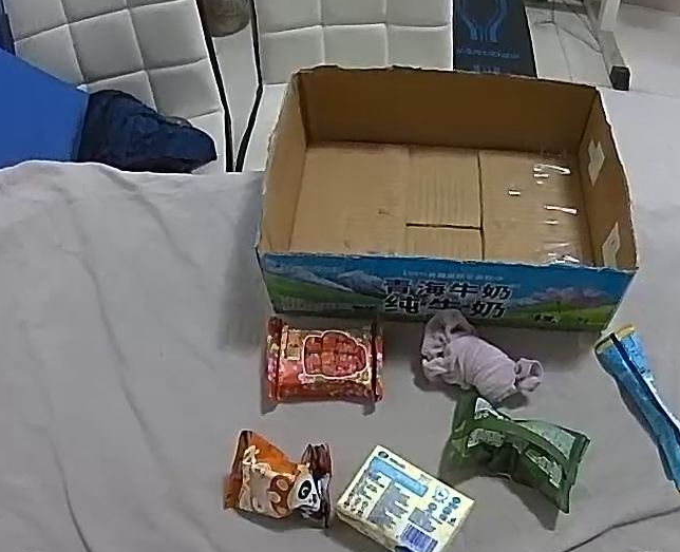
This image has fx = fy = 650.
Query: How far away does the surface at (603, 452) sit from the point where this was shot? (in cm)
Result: Close to 55.1 centimetres.
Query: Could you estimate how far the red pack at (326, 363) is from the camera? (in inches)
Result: It's about 23.5 inches away.
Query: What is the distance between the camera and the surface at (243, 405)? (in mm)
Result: Roughly 594 millimetres from the viewpoint.
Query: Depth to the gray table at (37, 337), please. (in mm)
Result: Looks like 644 millimetres.
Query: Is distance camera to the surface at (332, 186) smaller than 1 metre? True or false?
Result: True.
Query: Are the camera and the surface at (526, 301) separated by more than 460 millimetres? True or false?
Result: True.
